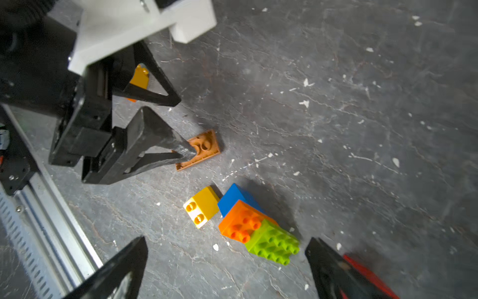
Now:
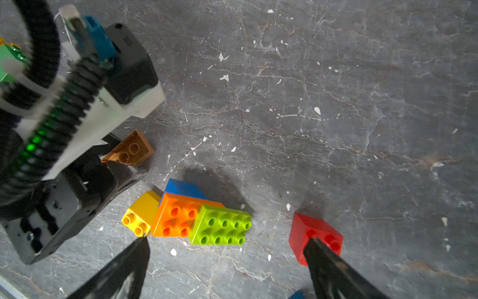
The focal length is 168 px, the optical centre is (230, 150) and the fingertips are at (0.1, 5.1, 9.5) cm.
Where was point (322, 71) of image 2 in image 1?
[412, 124]
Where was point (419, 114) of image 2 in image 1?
out of view
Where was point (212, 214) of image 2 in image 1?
[272, 231]
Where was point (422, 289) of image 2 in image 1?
out of view
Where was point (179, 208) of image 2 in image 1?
[249, 217]
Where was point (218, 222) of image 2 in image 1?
[275, 240]
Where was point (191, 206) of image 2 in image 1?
[256, 218]
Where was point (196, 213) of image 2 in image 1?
[259, 226]
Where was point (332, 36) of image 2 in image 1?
[434, 90]
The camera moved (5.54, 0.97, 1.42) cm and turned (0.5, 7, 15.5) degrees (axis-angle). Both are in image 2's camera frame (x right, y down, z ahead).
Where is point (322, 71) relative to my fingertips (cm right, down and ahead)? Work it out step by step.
Same point in image 1: (412, 124)
Lens distortion: small
With the camera's turn undone = (412, 124) rotated by (-0.5, -7, -15.5) degrees = (361, 88)
Parallax in x = 361 - 322 = 39 px
Pixels from centre = 361 - 230 = 131 px
Depth = (focal length · move right - pixels from centre · move ahead) / parallax = (168 · 5.54 - 131 · 1.42) / 39 = (930.72 - 186.02) / 39 = 744.7 / 39 = 19.1 cm
Right of the camera ≈ 10.5 cm
Down from the camera ≈ -8.3 cm
Offset = (right, down, depth) - fingertips = (10.5, -8.3, 19.1) - (0.1, 5.1, 9.5) = (10.4, -13.4, 9.6) cm
Between the fingers? no
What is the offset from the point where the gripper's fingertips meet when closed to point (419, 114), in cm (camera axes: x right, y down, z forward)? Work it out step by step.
Same point in image 1: out of view, so can't triangulate
Depth ≈ 17.5 cm
Right of the camera ≈ 19.8 cm
Down from the camera ≈ -3.4 cm
Offset = (right, down, depth) - fingertips = (19.8, -3.4, 17.5) - (0.1, 5.1, 9.5) = (19.7, -8.5, 8.0) cm
Between the fingers? no
